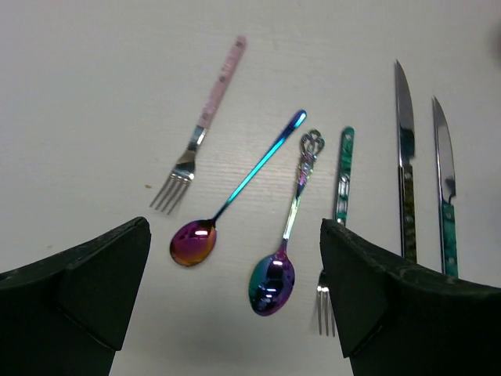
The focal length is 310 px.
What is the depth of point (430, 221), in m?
0.32
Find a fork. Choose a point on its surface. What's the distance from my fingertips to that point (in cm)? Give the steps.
Where the fingertips would meet: at (233, 225), depth ≈ 14.9 cm
Fork: at (182, 175), depth ≈ 33.0 cm
Forward = object depth - fingertip depth = 33.0 - 14.9 = 18.1 cm
Right of the fingertips ≈ -6.2 cm
Down from the fingertips ≈ -3.3 cm
Total distance = √(forward² + right² + down²) = √(18.1² + (-6.2)² + (-3.3)²) = 19.4 cm
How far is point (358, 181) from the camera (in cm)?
33.0
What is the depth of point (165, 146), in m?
0.34
